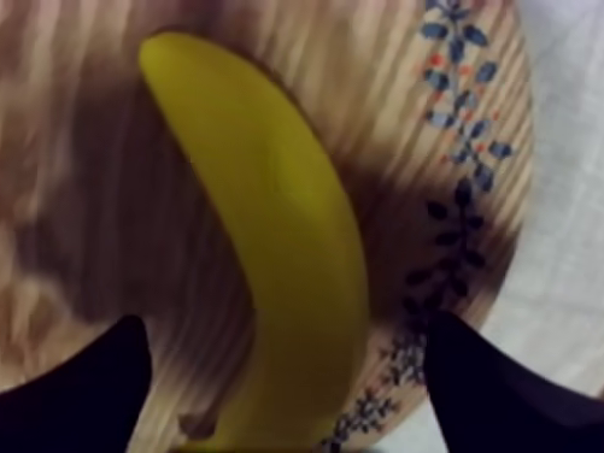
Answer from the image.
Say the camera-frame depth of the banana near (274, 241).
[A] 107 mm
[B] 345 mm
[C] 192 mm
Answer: A
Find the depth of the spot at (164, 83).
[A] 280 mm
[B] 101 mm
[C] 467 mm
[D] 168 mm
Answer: B
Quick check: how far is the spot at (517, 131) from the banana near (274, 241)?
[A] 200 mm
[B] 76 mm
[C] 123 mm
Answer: B
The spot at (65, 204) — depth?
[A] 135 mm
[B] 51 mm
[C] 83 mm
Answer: A
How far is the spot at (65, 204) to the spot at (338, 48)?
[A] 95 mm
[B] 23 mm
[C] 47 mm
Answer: A
